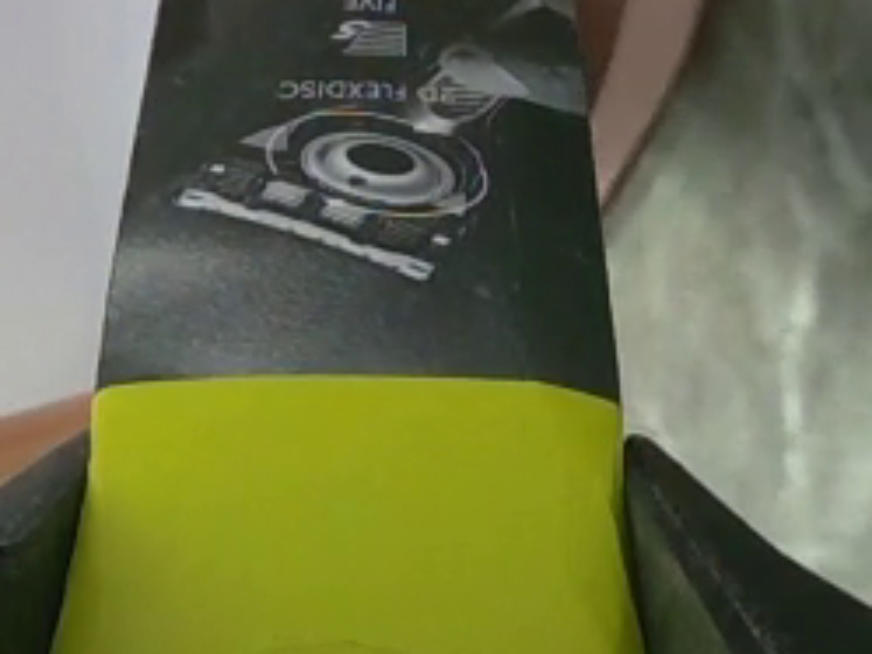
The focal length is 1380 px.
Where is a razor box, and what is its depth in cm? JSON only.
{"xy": [358, 271], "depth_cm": 13.8}
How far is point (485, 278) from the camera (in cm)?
13.8
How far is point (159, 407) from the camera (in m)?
0.126
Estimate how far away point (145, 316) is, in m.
0.133
